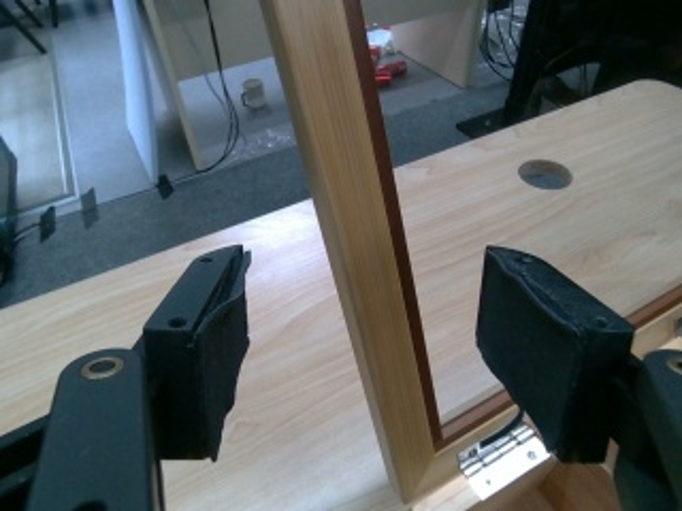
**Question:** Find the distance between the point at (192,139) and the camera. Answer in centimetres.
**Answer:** That's 157.8 centimetres.

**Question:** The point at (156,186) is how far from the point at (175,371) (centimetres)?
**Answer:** About 167.1 centimetres.

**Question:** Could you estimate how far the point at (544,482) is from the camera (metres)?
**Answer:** It's roughly 0.239 metres from the lens.

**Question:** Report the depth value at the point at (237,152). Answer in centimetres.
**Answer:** It's 171.5 centimetres away.

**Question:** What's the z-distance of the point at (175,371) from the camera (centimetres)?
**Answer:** I'd say 7.0 centimetres.

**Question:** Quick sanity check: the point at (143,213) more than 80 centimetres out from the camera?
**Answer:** Yes.

